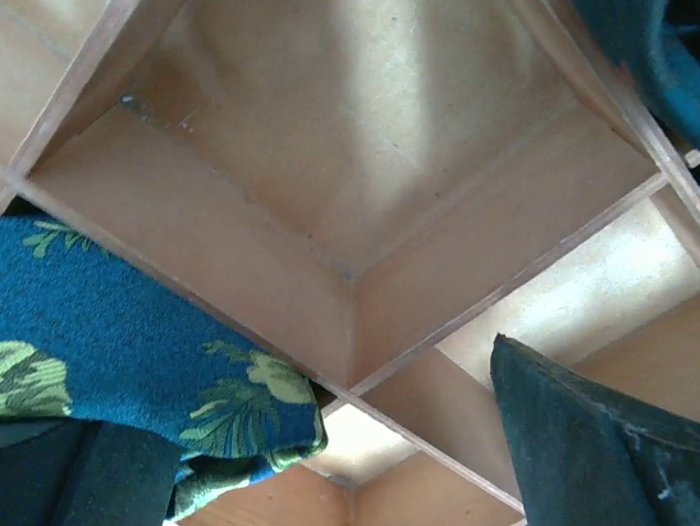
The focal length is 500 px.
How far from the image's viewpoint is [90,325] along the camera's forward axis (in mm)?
94

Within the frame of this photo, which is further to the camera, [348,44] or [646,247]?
[646,247]

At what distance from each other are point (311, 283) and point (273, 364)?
0.033 metres

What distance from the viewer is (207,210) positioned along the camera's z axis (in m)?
0.123

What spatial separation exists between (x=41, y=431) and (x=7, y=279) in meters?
0.032

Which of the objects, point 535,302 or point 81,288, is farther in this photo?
point 535,302

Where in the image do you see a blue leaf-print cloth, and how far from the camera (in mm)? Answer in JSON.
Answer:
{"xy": [101, 330], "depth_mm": 95}

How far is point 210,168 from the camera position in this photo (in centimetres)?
13.5

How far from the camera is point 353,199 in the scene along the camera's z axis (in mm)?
141

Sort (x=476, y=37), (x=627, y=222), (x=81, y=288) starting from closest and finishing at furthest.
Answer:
(x=81, y=288) → (x=476, y=37) → (x=627, y=222)

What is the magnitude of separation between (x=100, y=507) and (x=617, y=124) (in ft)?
0.399

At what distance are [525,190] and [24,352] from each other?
10.9 cm

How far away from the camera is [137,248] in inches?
3.84

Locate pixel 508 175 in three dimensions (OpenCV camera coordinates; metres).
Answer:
(0.040, -0.022, 0.128)

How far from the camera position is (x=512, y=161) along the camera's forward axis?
0.131 m

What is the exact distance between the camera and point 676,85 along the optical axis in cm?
6.1

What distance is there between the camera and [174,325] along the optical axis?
101 millimetres

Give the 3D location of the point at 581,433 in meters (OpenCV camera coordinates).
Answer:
(0.043, 0.031, 0.090)
